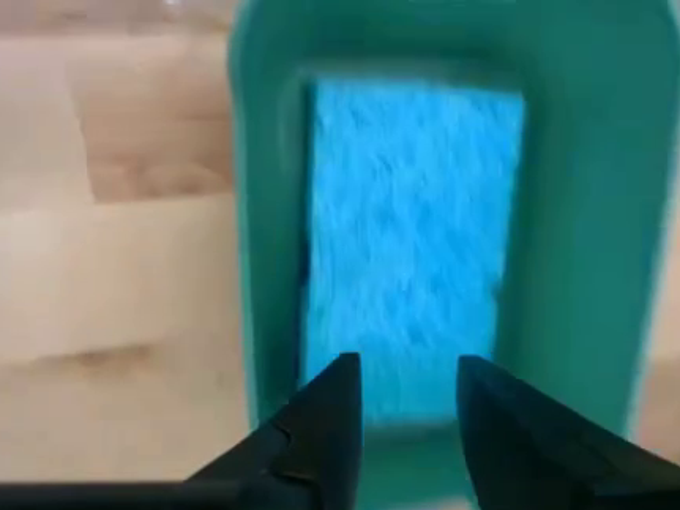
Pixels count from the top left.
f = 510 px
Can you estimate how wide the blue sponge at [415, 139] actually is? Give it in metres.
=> 0.059 m.
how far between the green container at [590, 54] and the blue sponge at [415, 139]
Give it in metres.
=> 0.048 m.
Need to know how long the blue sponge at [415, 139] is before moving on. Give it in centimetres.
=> 10.5 cm.
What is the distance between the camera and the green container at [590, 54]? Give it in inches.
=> 5.0 in.
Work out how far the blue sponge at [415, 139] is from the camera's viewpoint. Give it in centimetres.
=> 14.3 cm.
